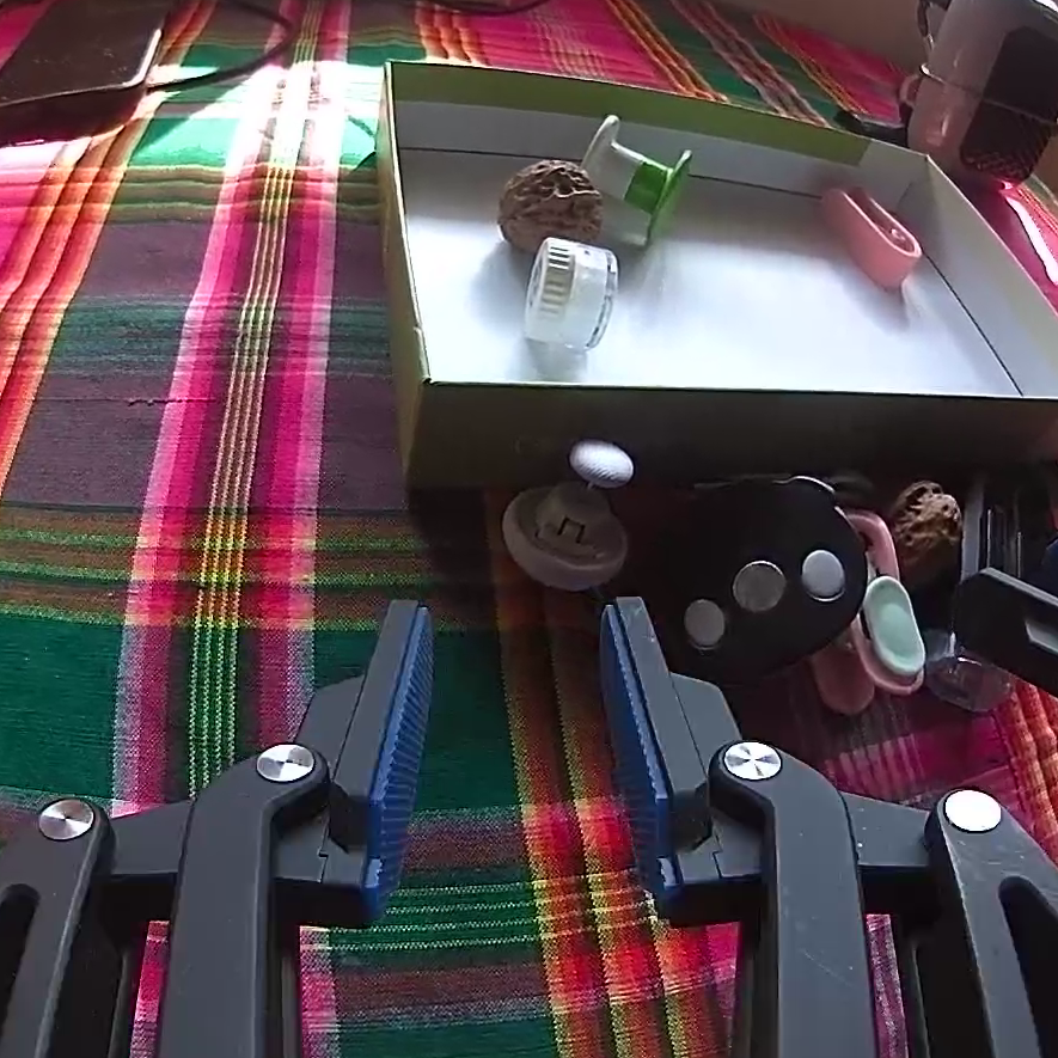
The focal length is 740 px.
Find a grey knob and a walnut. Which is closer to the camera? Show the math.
Grey knob: at (568, 537), depth ~ 14.2 cm
Walnut: at (550, 202), depth ~ 20.2 cm
Depths: 14.2 < 20.2
Closer: grey knob
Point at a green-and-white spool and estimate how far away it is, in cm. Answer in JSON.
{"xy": [640, 178], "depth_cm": 22.4}
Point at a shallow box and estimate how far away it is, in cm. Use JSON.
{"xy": [753, 417], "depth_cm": 15.9}
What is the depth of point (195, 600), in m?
0.135
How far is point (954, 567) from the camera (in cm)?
15.4
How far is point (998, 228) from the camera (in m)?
0.349
